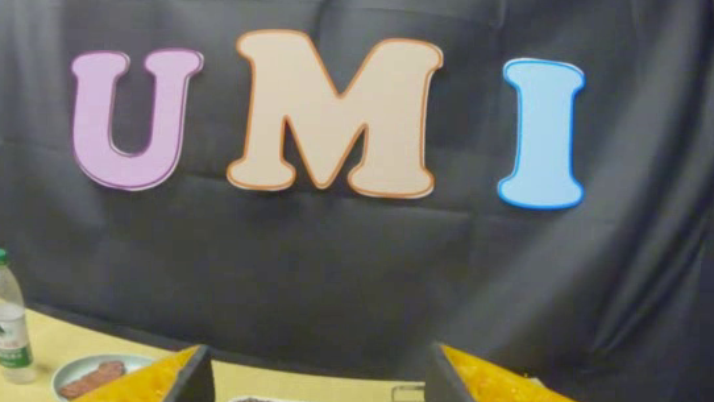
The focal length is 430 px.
how far is the spot at x=431, y=245 from the spot at x=79, y=363 in real life

About 61.8 cm

closer to camera: the spot at x=431, y=245 or the round grey-green bowl at pixel x=96, y=376?

The round grey-green bowl at pixel x=96, y=376

From the camera, how far is the spot at x=613, y=226?

About 70.6 cm

Which has more distance from the camera: the spot at x=71, y=260 or the spot at x=19, y=323?

The spot at x=71, y=260

Is the distance from the camera to the spot at x=560, y=199 greater than the distance to the spot at x=79, y=363? Yes or no?

Yes

Given 31 cm, is the spot at x=124, y=158 nearer the camera than that? Yes or no?

No

